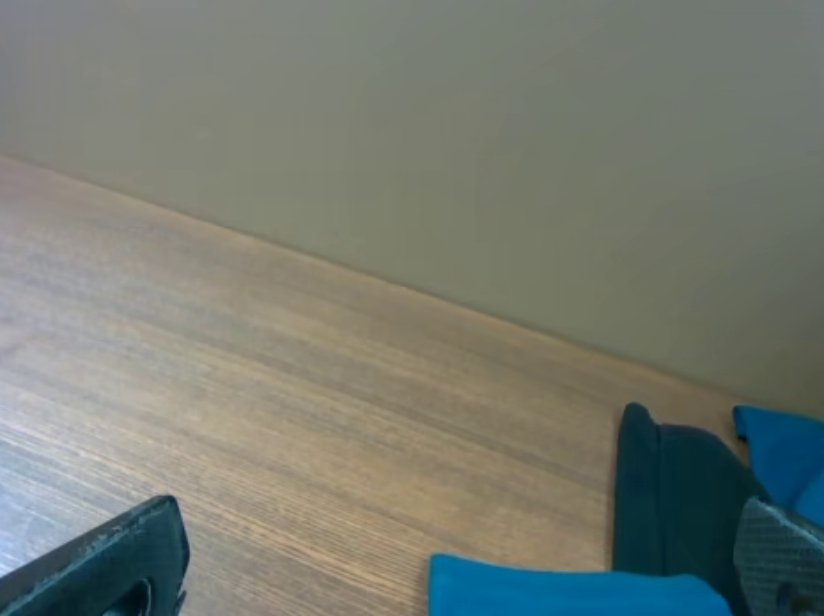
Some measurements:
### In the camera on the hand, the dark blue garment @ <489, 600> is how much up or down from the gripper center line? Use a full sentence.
Aligning the fingers with the dark blue garment @ <489, 600>, as seen in the wrist camera, takes a vertical move of 7.5 inches down.

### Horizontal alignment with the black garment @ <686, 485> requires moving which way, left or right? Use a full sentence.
To bring the tool in line with the black garment @ <686, 485>, nudge it right.

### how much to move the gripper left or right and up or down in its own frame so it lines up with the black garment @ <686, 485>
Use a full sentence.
The alignment correction needed for the black garment @ <686, 485> in the gripper frame is 6.1 inches right and 8.7 inches down.

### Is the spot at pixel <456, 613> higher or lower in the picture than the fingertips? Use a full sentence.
In the picture, the spot at pixel <456, 613> appears lower than the fingertips.

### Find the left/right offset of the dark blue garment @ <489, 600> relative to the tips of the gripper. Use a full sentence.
To be in line with the dark blue garment @ <489, 600>, the fingertips should slide 0.3 inches right.

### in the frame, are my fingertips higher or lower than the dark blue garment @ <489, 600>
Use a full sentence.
The fingertips are higher in the frame.

